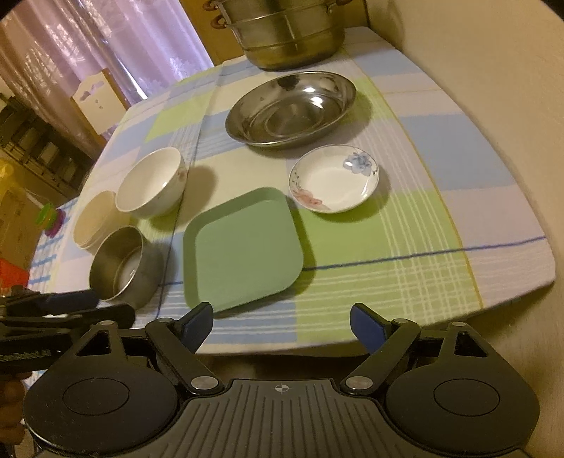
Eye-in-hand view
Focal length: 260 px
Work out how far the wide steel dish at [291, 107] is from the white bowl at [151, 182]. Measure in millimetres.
It's about 270mm.
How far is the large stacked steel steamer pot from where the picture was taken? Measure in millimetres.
Its depth is about 427mm.
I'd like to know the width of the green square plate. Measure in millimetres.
It measures about 143mm.
